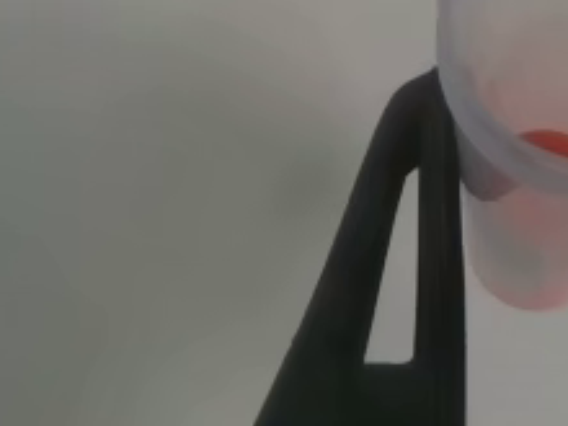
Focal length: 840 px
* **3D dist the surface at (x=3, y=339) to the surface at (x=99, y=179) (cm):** 5.7
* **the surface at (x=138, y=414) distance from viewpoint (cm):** 28.3
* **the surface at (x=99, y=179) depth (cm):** 29.4
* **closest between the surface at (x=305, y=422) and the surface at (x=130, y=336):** surface at (x=305, y=422)
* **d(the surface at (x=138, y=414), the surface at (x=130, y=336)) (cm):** 2.4
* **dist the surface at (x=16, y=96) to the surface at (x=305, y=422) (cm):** 24.4
